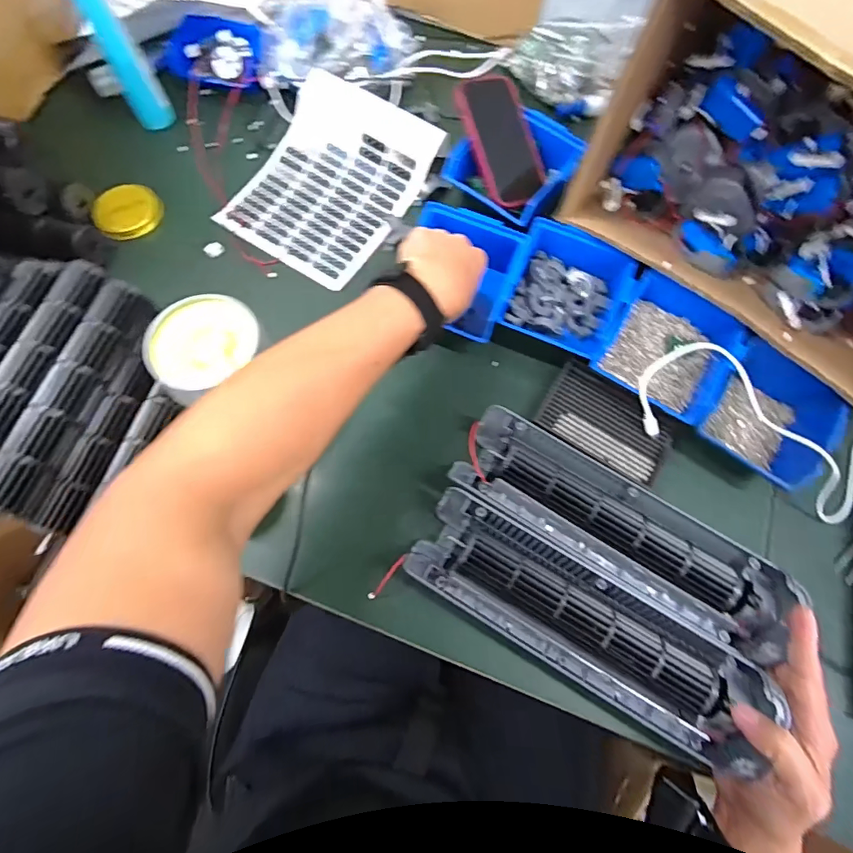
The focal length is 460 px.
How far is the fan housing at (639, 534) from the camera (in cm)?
42.4
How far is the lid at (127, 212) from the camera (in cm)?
54.9
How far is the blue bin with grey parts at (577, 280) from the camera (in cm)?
50.5
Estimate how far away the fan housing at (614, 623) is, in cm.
39.6
